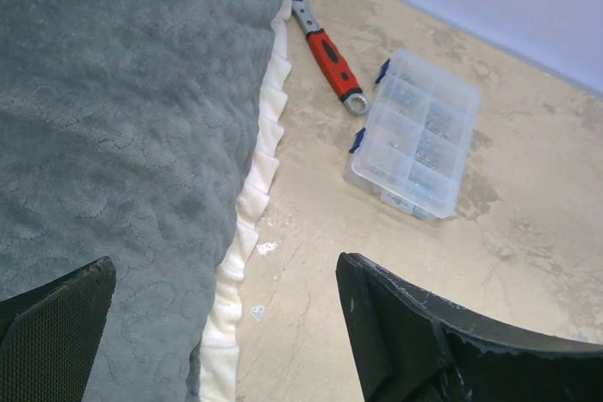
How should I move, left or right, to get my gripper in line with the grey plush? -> left
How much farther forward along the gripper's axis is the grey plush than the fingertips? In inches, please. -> 5.0
